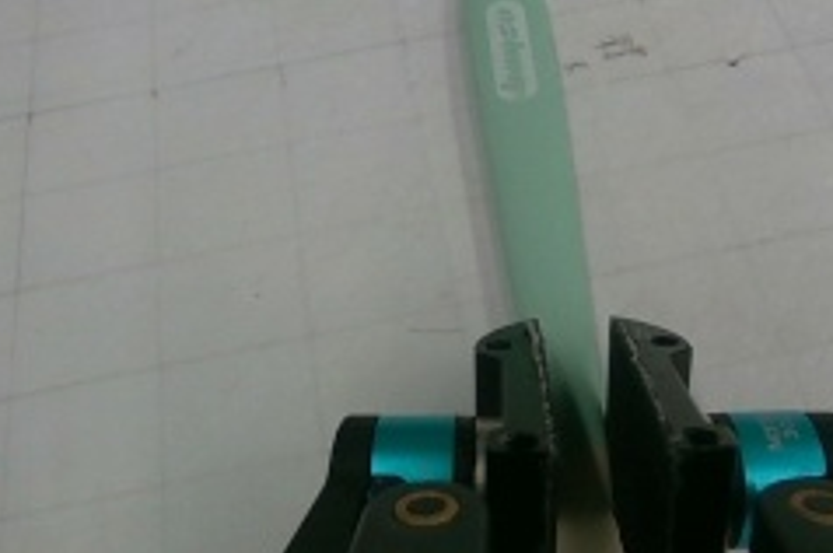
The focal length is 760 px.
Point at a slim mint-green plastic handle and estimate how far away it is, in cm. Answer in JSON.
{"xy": [530, 134], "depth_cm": 13.1}
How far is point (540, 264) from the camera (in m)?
0.12
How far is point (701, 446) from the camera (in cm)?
7.0
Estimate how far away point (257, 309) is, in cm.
12.3
